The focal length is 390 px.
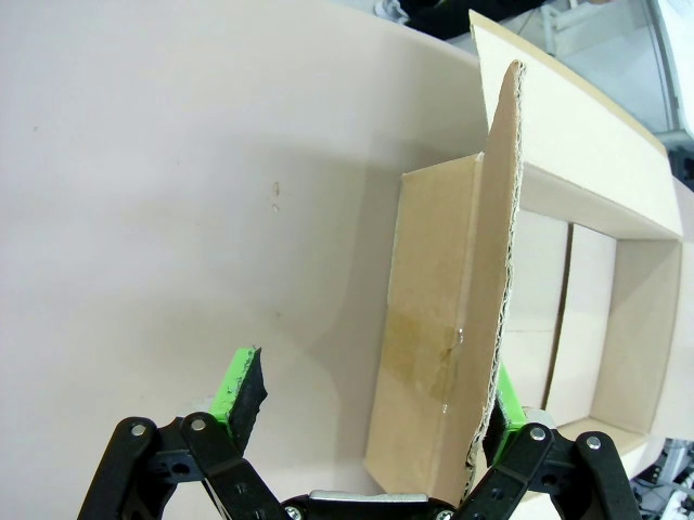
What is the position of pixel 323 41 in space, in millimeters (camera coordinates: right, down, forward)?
(-20, -184, 286)

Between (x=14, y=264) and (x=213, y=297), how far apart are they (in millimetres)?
156

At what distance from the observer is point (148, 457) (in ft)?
0.267

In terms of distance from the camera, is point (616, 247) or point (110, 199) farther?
point (616, 247)

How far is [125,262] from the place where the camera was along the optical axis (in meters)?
0.242

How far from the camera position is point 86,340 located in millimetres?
233

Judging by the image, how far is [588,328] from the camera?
1.370ft

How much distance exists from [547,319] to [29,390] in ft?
1.595

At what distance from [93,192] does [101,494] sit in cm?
23.0

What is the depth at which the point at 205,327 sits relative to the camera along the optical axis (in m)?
0.266

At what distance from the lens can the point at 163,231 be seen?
25.2 cm

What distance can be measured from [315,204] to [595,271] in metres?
0.355

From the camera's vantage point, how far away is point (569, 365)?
1.341ft

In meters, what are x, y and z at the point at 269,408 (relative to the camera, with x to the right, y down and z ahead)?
(-0.061, 0.111, 0.286)

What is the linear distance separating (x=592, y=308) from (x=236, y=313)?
407 mm

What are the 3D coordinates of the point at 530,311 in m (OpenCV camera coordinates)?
(0.189, 0.047, 0.376)

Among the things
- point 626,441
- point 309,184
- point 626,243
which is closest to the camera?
point 309,184

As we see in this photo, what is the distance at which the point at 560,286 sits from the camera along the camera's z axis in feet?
1.289

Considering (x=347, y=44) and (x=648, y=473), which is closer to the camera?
(x=347, y=44)

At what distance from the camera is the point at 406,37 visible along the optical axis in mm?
314

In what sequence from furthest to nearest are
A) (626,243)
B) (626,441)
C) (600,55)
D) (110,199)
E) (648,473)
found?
(600,55) → (648,473) → (626,243) → (626,441) → (110,199)

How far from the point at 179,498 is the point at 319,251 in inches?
9.16
